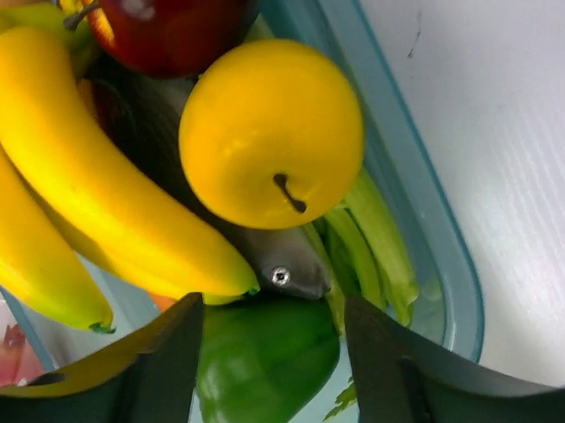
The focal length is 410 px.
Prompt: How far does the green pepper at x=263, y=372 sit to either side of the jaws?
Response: 0.005 meters to the left

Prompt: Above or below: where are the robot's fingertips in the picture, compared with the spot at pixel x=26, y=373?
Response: above

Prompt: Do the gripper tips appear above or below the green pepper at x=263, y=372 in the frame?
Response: above

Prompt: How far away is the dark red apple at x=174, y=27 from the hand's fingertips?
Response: about 0.112 meters

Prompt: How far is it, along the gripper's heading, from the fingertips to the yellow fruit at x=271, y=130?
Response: about 0.050 meters

